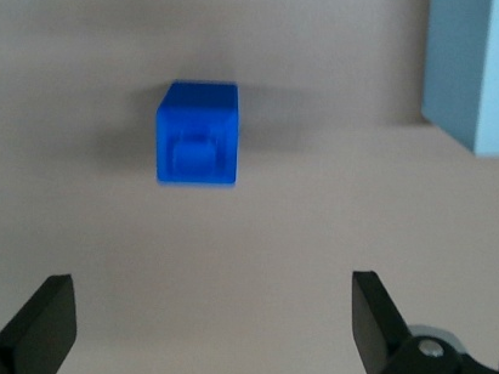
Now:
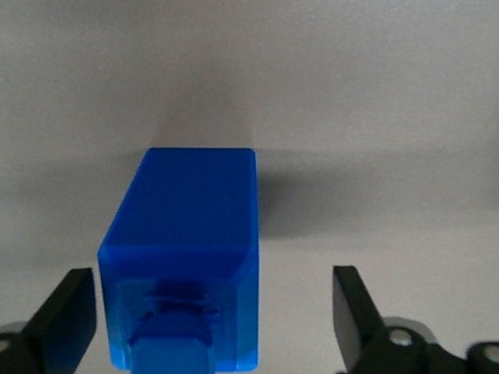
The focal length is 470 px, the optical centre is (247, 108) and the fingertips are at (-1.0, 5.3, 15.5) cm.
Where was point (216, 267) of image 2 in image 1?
[218, 117]
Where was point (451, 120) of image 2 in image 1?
[351, 68]
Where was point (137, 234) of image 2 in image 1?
[176, 106]
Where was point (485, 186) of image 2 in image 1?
[374, 109]
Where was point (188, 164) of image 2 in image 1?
[198, 87]
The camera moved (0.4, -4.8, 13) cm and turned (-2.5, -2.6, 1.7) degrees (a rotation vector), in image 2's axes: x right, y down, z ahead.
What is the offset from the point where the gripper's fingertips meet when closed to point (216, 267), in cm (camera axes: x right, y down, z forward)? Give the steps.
Match in image 1: (218, 117)
Lens distortion: small
Without the rotation = (218, 117) rotated by (2.5, 2.6, -1.7) degrees = (239, 97)
Disparity in y = 97 - 267 = -170 px
Pixels from centre = 97 - 108 = -11 px
Depth = (focal length * move down - pixels from centre * move ahead) / disparity = (470 * (-4.8) - (-11) * 13) / (-170) = (-2256 - (-143)) / (-170) = -2113 / (-170) = 12.4 cm
Right of the camera = (x - centre x) * depth / focal length = (216 - 247) * 12.4 / 470 = -0.8 cm
Down from the camera = (y - centre y) * depth / focal length = (267 - 108) * 12.4 / 470 = 4.2 cm
Offset = (right, down, depth) - fingertips = (-0.8, 4.2, 12.4) - (-1.0, 5.3, 15.5) = (0.2, -1.1, -3.1) cm
Between the fingers? maybe
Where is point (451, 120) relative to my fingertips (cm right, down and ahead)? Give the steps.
Match in image 1: (351, 68)
Lens distortion: small
Without the rotation = (351, 68) rotated by (2.5, 2.6, -1.7) degrees = (373, 43)
Disparity in x = 373 - 451 = -78 px
Pixels from centre = 373 - 247 = 126 px
Depth = (focal length * move right - pixels from centre * move ahead) / disparity = (470 * 0.4 - 126 * 13) / (-78) = (188 - 1638) / (-78) = -1450 / (-78) = 18.6 cm
Right of the camera = (x - centre x) * depth / focal length = (451 - 247) * 18.6 / 470 = 8.1 cm
Down from the camera = (y - centre y) * depth / focal length = (120 - 108) * 18.6 / 470 = 0.5 cm
Offset = (right, down, depth) - fingertips = (8.1, 0.5, 18.6) - (-1.0, 5.3, 15.5) = (9.1, -4.8, 3.1) cm
Between the fingers? no
